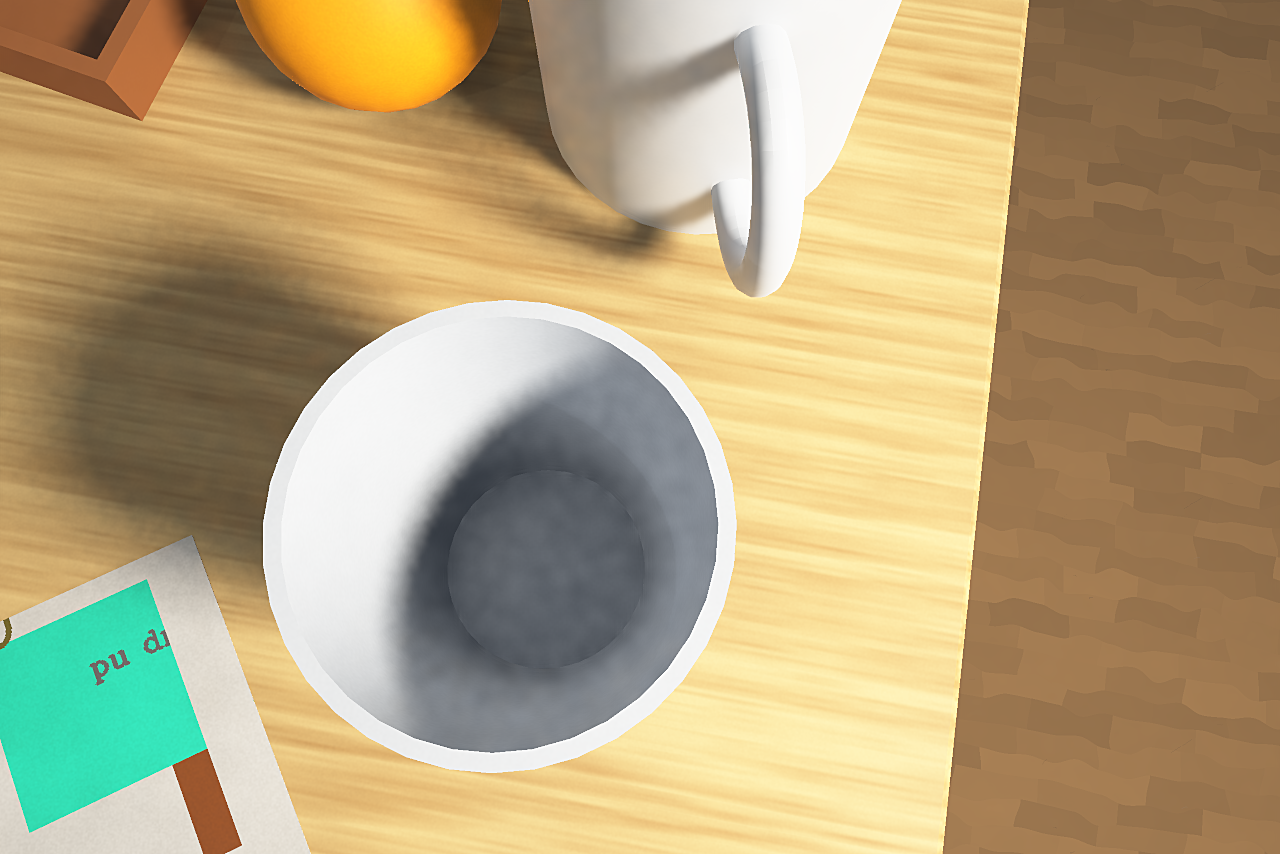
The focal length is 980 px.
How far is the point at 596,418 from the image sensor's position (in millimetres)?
204

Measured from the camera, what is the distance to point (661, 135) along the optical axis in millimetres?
217

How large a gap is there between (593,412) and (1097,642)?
940 millimetres

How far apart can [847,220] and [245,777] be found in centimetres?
20.8

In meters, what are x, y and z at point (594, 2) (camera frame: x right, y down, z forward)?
(-0.009, -0.080, 0.183)

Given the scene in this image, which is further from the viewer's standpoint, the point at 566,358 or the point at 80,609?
the point at 80,609

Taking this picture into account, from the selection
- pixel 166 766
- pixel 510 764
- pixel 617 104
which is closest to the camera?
pixel 510 764

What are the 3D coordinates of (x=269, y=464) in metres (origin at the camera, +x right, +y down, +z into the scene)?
(-0.095, 0.010, 0.250)

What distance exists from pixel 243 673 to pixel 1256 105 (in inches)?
49.98

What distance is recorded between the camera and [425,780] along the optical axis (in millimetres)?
233

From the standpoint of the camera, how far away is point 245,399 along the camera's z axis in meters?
0.254

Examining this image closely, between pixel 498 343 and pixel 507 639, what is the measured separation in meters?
0.089

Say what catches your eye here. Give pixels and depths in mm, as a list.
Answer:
- mug (687, 115): 207 mm

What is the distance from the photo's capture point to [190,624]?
0.789 ft

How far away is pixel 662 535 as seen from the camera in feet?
0.699

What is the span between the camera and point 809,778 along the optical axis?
0.763 ft

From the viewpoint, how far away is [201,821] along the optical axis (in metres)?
0.230

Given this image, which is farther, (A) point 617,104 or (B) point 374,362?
(A) point 617,104
